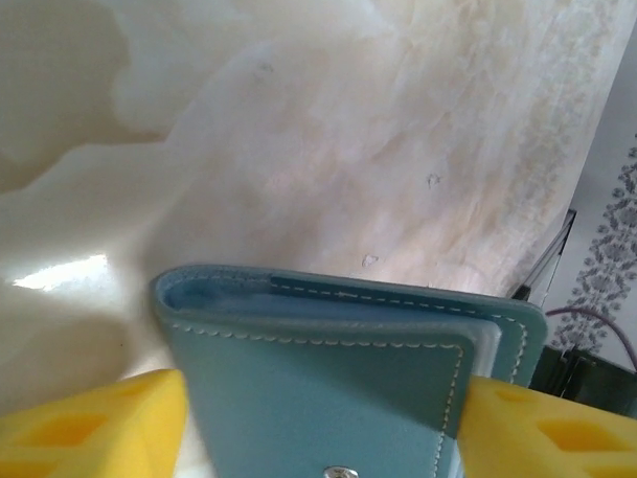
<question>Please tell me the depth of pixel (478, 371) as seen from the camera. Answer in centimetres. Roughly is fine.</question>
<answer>9 cm</answer>
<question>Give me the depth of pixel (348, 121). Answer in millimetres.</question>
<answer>127 mm</answer>
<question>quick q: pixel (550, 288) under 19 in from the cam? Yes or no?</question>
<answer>No</answer>
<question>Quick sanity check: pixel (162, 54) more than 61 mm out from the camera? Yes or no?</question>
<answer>Yes</answer>
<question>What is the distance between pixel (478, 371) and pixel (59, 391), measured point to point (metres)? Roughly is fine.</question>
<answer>0.09 m</answer>
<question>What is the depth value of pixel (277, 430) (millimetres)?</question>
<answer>104 mm</answer>
